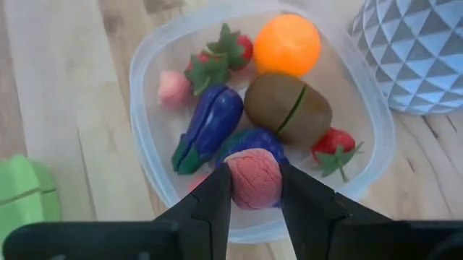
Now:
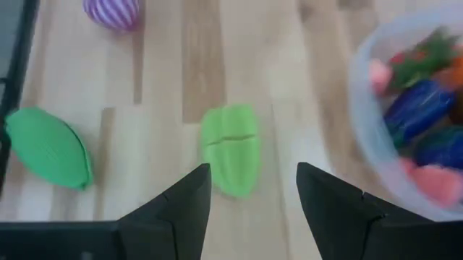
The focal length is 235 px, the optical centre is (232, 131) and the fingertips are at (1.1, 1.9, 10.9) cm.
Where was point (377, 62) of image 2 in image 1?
[170, 73]
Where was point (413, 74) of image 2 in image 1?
[205, 79]
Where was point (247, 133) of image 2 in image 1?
[17, 193]
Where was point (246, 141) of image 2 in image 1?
[14, 204]
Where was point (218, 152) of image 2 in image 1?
out of view
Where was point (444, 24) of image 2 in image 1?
[224, 21]
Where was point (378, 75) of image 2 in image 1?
[170, 88]
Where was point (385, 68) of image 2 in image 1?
[178, 79]
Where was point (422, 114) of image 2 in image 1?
[213, 123]
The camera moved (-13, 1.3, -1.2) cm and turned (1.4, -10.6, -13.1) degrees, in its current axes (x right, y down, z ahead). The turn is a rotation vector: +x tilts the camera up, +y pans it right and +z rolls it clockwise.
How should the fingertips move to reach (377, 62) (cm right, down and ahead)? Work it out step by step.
In image 1: (170, 73)
Lens distortion: small
Without the rotation = (170, 73) rotated by (-1.4, 10.6, 13.1) degrees = (228, 73)
Shift in x = 228 − 377 = -149 px
Pixels from centre = 228 − 232 = -4 px
Depth = (focal length × move right − pixels from centre × move ahead) / shift = (235 × (-13) − (-4) × (-1.2)) / (-149) = (-3055 − 4.8) / (-149) = -3059.8 / (-149) = 20.5 cm
Right of the camera ≈ 12.8 cm
Down from the camera ≈ -6.1 cm
From the fingertips = (right, down, depth) − fingertips = (12.8, -6.1, 20.5) − (1.1, 1.9, 10.9) = (11.7, -8.0, 9.6) cm
Between the fingers? no
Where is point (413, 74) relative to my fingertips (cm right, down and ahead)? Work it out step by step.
In image 1: (205, 79)
Lens distortion: small
Without the rotation = (205, 79) rotated by (-1.4, 10.6, 13.1) degrees = (260, 85)
Shift in x = 260 − 413 = -153 px
Pixels from centre = 260 − 232 = 28 px
Depth = (focal length × move right − pixels from centre × move ahead) / shift = (235 × (-13) − 28 × (-1.2)) / (-153) = (-3055 − (-33.6)) / (-153) = -3021.4 / (-153) = 19.7 cm
Right of the camera ≈ 15.4 cm
Down from the camera ≈ -4.9 cm
From the fingertips = (right, down, depth) − fingertips = (15.4, -4.9, 19.7) − (1.1, 1.9, 10.9) = (14.3, -6.8, 8.8) cm
Between the fingers? no
